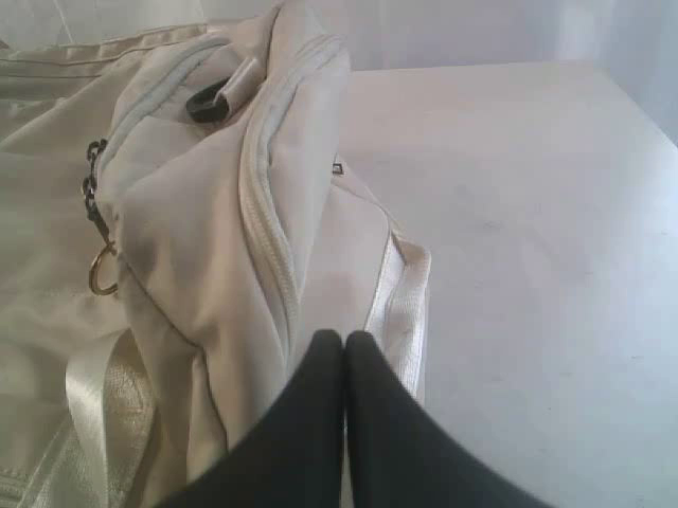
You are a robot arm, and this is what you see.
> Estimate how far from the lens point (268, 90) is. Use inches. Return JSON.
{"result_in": 8.0}
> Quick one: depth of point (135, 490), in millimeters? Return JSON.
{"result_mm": 207}
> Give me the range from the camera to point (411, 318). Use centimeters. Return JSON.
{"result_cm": 29.0}
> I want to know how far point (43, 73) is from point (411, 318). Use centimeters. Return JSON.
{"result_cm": 32.6}
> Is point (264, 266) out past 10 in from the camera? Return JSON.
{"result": false}
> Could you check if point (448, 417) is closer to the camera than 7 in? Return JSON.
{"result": false}
